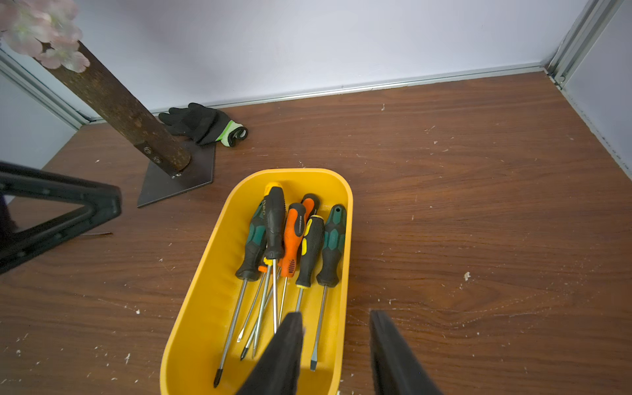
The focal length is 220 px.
If a marble started at the yellow storage box at pixel (192, 355) and rolled straight toward the left edge of the photo, would it cross the photo's centre line?
No
Would turning the camera to the left make the yellow storage box at pixel (192, 355) drift toward the edge of the frame?
No
